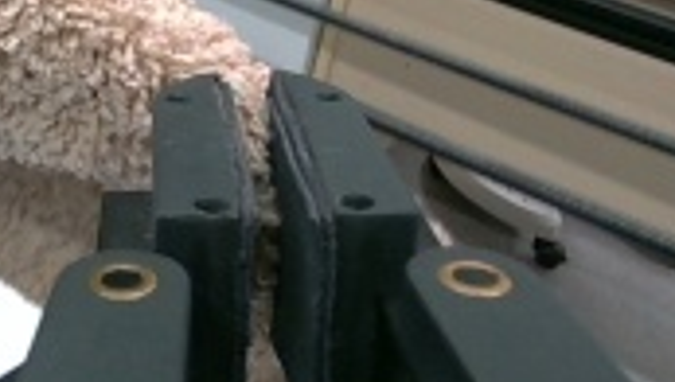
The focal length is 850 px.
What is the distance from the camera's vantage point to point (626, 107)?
135.6 centimetres

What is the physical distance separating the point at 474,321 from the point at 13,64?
0.092m

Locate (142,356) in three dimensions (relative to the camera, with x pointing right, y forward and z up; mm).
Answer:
(-13, 57, -11)

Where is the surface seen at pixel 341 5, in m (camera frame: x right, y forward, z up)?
(0.005, 1.490, 0.325)

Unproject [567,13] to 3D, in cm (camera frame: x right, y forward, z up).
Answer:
(25.0, 99.1, 20.0)

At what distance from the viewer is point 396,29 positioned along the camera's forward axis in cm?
147.1

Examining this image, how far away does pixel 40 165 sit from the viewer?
0.127 metres

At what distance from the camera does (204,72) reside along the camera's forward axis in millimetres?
114

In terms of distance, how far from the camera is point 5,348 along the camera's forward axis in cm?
44.6

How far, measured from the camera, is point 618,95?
4.456 ft

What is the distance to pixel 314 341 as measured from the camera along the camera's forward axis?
0.268 ft

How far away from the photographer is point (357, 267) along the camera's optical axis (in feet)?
0.255

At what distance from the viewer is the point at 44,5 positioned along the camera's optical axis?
130 mm
